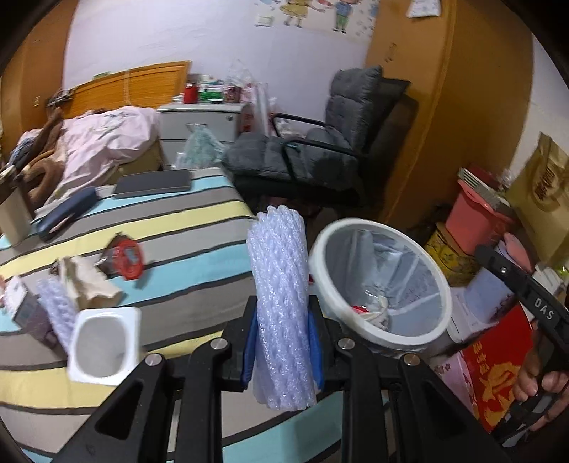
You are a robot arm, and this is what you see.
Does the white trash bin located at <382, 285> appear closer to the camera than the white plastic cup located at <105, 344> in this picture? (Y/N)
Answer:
N.
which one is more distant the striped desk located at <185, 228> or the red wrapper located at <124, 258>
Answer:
It's the striped desk.
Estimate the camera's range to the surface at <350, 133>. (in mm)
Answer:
It's roughly 569 mm from the lens.
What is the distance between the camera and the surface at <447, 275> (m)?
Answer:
The camera is 0.637 m from the surface at <447, 275>.
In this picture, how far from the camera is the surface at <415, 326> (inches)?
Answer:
About 12.0 in.
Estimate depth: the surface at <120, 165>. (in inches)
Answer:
Around 25.6 in.
